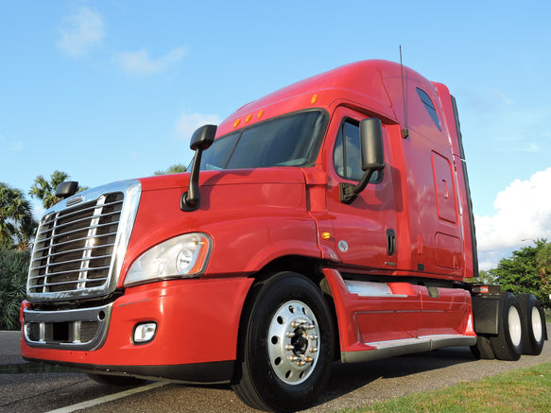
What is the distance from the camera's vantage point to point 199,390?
455cm

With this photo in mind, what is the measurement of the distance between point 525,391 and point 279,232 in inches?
96.0

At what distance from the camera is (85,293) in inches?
143

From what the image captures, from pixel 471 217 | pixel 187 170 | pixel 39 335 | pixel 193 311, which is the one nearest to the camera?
pixel 193 311

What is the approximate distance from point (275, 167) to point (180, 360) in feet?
6.05

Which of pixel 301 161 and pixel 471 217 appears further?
pixel 471 217

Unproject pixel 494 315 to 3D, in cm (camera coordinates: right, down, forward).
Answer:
(299, 148, 717)

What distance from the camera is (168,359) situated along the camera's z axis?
3342 millimetres

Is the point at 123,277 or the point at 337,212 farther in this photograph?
the point at 337,212

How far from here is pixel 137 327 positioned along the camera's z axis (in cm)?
342

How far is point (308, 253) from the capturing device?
13.6ft

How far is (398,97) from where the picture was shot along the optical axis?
20.1ft

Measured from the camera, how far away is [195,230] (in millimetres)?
3588

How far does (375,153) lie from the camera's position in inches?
177

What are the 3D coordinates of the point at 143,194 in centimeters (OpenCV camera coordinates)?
(-93, -9, 369)

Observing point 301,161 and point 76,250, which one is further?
point 301,161

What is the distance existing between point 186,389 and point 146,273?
1632 millimetres

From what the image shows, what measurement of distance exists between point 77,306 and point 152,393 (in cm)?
121

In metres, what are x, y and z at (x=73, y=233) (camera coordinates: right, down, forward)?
(-1.53, 0.21, 3.95)

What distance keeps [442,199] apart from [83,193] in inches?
171

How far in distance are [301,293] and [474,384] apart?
1947 millimetres

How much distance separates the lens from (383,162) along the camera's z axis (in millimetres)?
4539

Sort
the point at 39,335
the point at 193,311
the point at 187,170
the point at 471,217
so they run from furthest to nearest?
the point at 471,217
the point at 187,170
the point at 39,335
the point at 193,311
